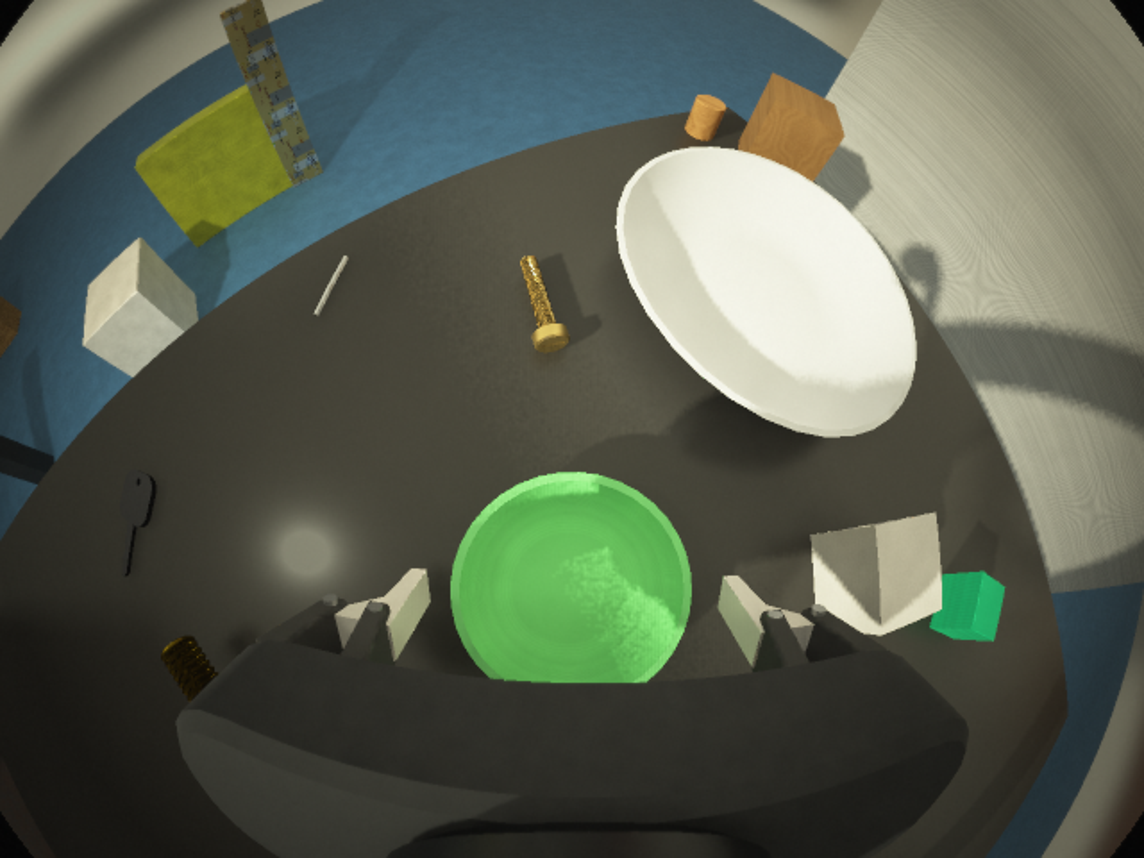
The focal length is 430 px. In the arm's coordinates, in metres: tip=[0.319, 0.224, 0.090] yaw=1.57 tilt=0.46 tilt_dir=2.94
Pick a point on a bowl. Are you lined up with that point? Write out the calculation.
Bowl: pixel (571, 583)
Going straight down, the gripper lands at: (569, 591)
Error right in the image ≈ 0.000 m
Error up in the image ≈ 0.003 m
Image right, in the arm's axes = (cos(yaw), sin(yaw)) = (cos(1.57), sin(1.57)) = (0.001, 1.000)
Image up, in the arm's axes = (-sin(yaw), cos(yaw)) = (-1.000, 0.001)
Move = error right × image right + error up × image up = 0.000 × (0.001, 1.000) + 0.003 × (-1.000, 0.001) = (-0.003, 0.000) m
Goal = tip + move = (0.319, 0.224) + (-0.003, 0.000) = (0.316, 0.224) m
Length of the move = √((-0.003)² + 0.000²) = 0.003 m
Lined up (within 0.02 m)? 0.003 < 0.02, so yes
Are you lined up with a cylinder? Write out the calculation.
Cylinder: pixel (705, 117)
Going straight down, the gripper lands at: (569, 591)
Error right in the image ≈ 0.082 m
Error up in the image ≈ 0.283 m
Image right, in the arm's axes = (cos(yaw), sin(yaw)) = (cos(1.57), sin(1.57)) = (0.001, 1.000)
Image up, in the arm's axes = (-sin(yaw), cos(yaw)) = (-1.000, 0.001)
Move = error right × image right + error up × image up = 0.082 × (0.001, 1.000) + 0.283 × (-1.000, 0.001) = (-0.283, 0.082) m
Goal = tip + move = (0.319, 0.224) + (-0.283, 0.082) = (0.036, 0.306) m
Length of the move = √((-0.283)² + 0.082²) = 0.295 m
Lined up (within 0.02 m)? 0.295 ≥ 0.02, so no
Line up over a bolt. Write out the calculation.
Bolt: pixel (547, 331)
Going straight down, the gripper lands at: (569, 591)
Error right in the image ≈ -0.013 m
Error up in the image ≈ 0.100 m
Image right, in the arm's axes = (cos(yaw), sin(yaw)) = (cos(1.57), sin(1.57)) = (0.001, 1.000)
Image up, in the arm's axes = (-sin(yaw), cos(yaw)) = (-1.000, 0.001)
Move = error right × image right + error up × image up = -0.013 × (0.001, 1.000) + 0.100 × (-1.000, 0.001) = (-0.100, -0.013) m
Goal = tip + move = (0.319, 0.224) + (-0.100, -0.013) = (0.219, 0.211) m
Length of the move = √((-0.100)² + (-0.013)²) = 0.101 m
Lined up already (within 0.02 m)? 0.101 ≥ 0.02, so no
